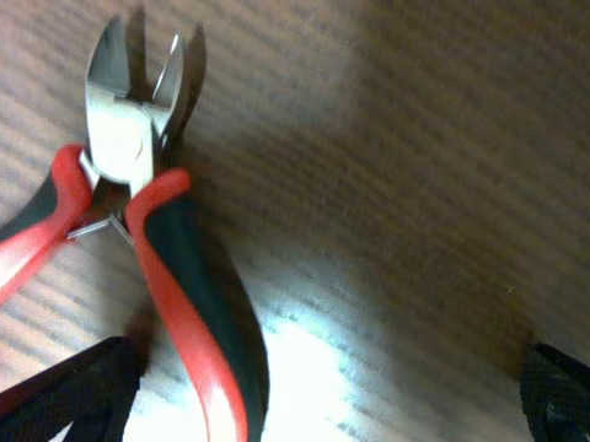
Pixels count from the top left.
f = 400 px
Which one's further back, point (118, 114) or point (436, 418)?
A) point (436, 418)
B) point (118, 114)
A) point (436, 418)
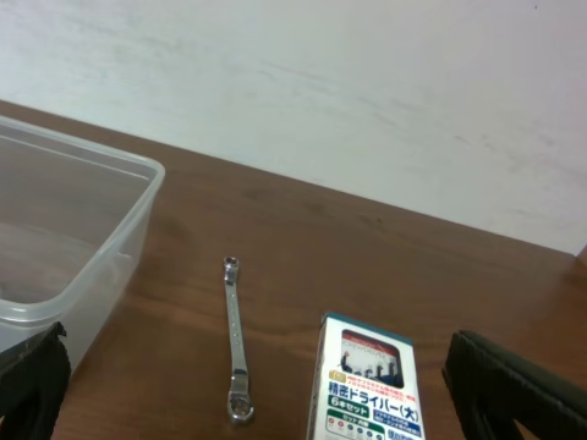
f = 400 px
Which one's further back, point (25, 407) or point (20, 317)?
A) point (25, 407)
B) point (20, 317)
B) point (20, 317)
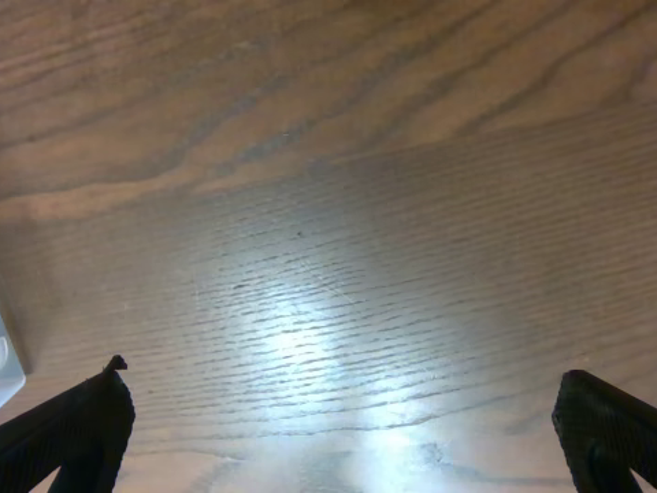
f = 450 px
Which one's further back, point (613, 115) or point (160, 325)?
A) point (613, 115)
B) point (160, 325)
B) point (160, 325)
